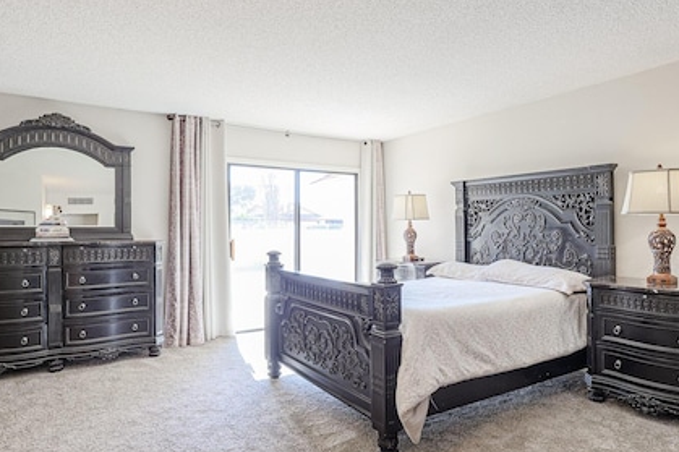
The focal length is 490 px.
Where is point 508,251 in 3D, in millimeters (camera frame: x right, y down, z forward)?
(1607, 245, 4586)

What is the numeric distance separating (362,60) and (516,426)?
2568mm

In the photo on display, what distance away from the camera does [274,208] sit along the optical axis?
603 centimetres

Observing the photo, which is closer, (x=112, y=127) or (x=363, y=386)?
(x=363, y=386)

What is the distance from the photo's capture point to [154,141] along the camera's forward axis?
508 cm

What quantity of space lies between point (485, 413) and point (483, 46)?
7.75ft

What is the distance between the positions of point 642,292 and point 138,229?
4434 millimetres

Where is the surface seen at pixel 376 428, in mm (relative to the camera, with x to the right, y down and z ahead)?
(202, 1075, 2597)

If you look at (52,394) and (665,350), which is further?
(52,394)

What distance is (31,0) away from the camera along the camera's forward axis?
257 cm

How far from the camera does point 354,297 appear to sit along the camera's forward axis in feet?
9.51

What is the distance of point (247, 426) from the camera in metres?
2.96

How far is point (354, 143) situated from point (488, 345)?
3994 mm

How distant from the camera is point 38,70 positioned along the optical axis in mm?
3694

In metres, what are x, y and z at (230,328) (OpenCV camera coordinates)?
(-1.18, 1.12, 5.43)

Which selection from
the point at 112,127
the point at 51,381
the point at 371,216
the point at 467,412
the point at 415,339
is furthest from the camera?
the point at 371,216

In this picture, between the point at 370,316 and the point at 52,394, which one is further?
the point at 52,394

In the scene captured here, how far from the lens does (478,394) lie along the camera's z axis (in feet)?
9.39

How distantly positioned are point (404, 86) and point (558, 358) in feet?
7.87

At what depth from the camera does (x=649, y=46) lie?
124 inches

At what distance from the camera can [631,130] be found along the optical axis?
12.2ft

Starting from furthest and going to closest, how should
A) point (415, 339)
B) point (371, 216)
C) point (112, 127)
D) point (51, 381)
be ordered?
1. point (371, 216)
2. point (112, 127)
3. point (51, 381)
4. point (415, 339)

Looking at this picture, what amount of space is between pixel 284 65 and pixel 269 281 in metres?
1.65
